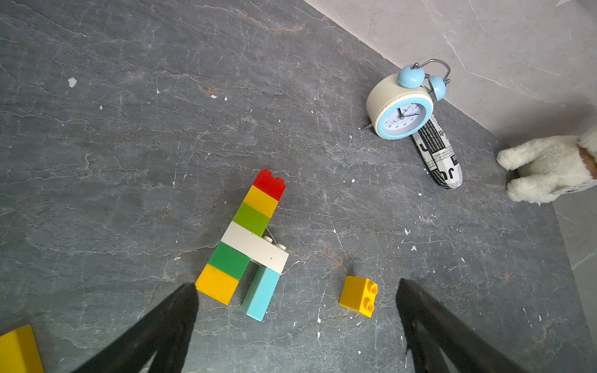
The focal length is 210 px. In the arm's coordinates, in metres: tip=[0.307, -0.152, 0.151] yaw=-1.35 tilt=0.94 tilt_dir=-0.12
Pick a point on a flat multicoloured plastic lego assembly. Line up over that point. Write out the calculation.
Flat multicoloured plastic lego assembly: pixel (251, 239)
Going straight down, the gripper lands at: (241, 282)
Offset right in the image ≈ 0.000 m
Offset up in the image ≈ 0.036 m
Image right, in the arm's axes = (cos(yaw), sin(yaw)) = (cos(-1.35), sin(-1.35)) = (0.219, -0.976)
Image up, in the arm's axes = (-sin(yaw), cos(yaw)) = (0.976, 0.219)
Move = offset right × image right + offset up × image up = 0.000 × (0.219, -0.976) + 0.036 × (0.976, 0.219) = (0.035, 0.008) m
New position = tip + move = (0.307, -0.152) + (0.035, 0.008) = (0.342, -0.144) m
Length of the move = √(0.035² + 0.008²) = 0.036 m
Already lined up (within 0.02 m)? 0.036 ≥ 0.02, so no
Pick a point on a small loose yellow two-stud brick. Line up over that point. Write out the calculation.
Small loose yellow two-stud brick: pixel (357, 295)
Going straight down, the gripper lands at: (241, 282)
Offset right in the image ≈ 0.118 m
Offset up in the image ≈ -0.012 m
Image right, in the arm's axes = (cos(yaw), sin(yaw)) = (cos(-1.35), sin(-1.35)) = (0.219, -0.976)
Image up, in the arm's axes = (-sin(yaw), cos(yaw)) = (0.976, 0.219)
Move = offset right × image right + offset up × image up = 0.118 × (0.219, -0.976) + (-0.012) × (0.976, 0.219) = (0.014, -0.118) m
New position = tip + move = (0.307, -0.152) + (0.014, -0.118) = (0.321, -0.270) m
Length of the move = √(0.014² + (-0.118)²) = 0.119 m
Already lined up (within 0.02 m)? 0.119 ≥ 0.02, so no
